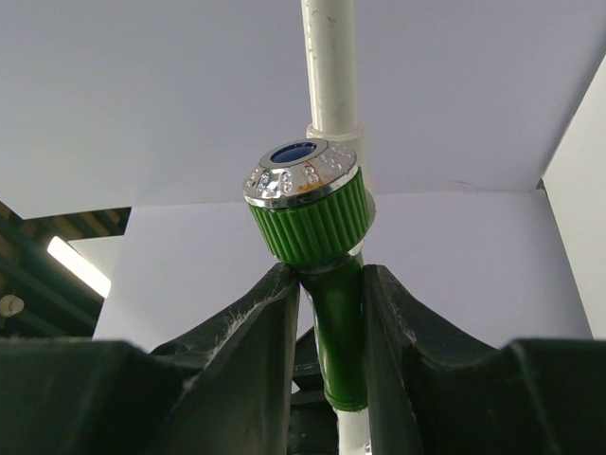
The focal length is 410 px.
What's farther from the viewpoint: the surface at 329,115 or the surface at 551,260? Seen from the camera, of the surface at 329,115 and the surface at 551,260 the further one is the surface at 551,260.
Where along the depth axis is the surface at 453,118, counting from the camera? The depth of the surface at 453,118 is 0.713 metres.
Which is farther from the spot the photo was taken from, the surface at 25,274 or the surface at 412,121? Seen from the camera, of the surface at 25,274 and the surface at 412,121 the further one is the surface at 25,274.
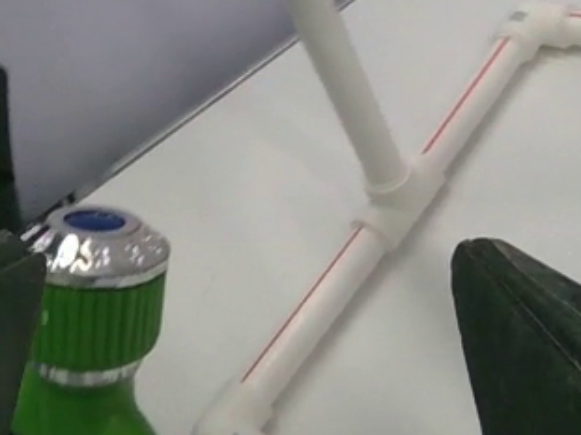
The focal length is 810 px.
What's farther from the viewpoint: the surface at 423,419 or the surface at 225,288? Seen from the camera, of the surface at 423,419 and the surface at 225,288 the further one is the surface at 225,288.
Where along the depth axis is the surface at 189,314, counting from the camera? The depth of the surface at 189,314 is 0.585 metres.
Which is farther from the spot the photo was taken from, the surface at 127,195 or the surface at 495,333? Seen from the camera, of the surface at 127,195 and the surface at 495,333 the further one is the surface at 127,195.
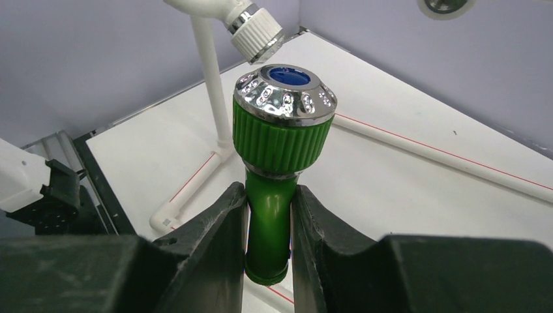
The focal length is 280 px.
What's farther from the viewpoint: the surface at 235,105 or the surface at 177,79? Seen from the camera, of the surface at 235,105 and the surface at 177,79 the further one is the surface at 177,79.
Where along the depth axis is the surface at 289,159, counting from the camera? The depth of the surface at 289,159 is 0.101 metres.
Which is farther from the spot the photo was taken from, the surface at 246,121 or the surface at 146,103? Seen from the camera, of the surface at 246,121 and the surface at 146,103 the further one is the surface at 146,103.
